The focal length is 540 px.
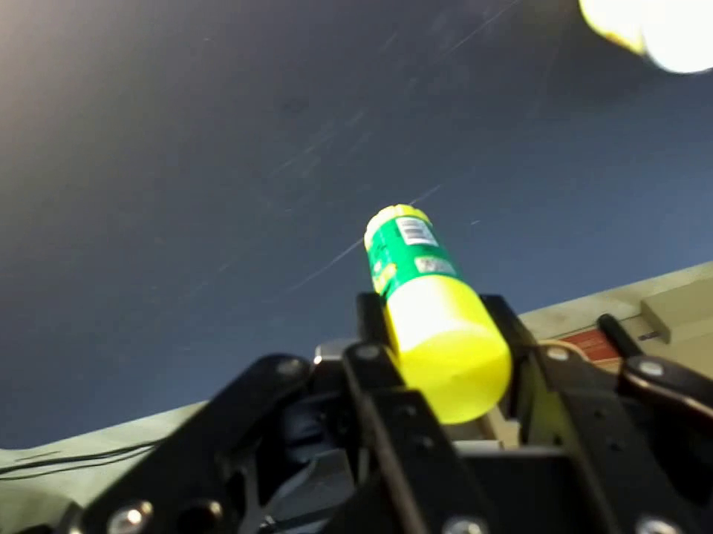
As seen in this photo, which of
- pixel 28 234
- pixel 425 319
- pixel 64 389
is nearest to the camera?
pixel 425 319

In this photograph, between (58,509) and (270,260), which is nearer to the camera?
(270,260)

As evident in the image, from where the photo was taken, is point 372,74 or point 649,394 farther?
point 372,74

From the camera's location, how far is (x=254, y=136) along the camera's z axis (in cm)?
41.9

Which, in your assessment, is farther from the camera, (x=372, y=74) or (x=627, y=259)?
(x=627, y=259)

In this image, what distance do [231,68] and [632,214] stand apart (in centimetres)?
38.4

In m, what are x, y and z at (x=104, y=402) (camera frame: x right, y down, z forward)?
(-0.260, 0.140, 0.552)

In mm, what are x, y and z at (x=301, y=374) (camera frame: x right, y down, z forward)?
(-12, 23, 117)

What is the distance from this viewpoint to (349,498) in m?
0.087

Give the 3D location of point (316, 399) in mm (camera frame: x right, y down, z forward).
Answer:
(-9, 29, 117)

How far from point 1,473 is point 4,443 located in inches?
56.11

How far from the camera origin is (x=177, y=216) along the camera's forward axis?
0.447 m

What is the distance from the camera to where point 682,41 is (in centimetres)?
33.7

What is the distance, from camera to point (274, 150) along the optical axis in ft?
1.403

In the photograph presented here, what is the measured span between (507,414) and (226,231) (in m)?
0.358

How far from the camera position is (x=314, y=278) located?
0.505 metres

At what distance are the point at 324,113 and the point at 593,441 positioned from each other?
363 mm

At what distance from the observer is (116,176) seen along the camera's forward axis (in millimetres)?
419

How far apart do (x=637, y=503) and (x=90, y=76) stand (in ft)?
1.344

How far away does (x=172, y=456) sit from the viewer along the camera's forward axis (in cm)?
9.1

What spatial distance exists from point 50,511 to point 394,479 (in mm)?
2196

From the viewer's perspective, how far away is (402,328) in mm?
144

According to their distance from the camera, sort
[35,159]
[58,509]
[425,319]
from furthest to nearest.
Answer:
1. [58,509]
2. [35,159]
3. [425,319]
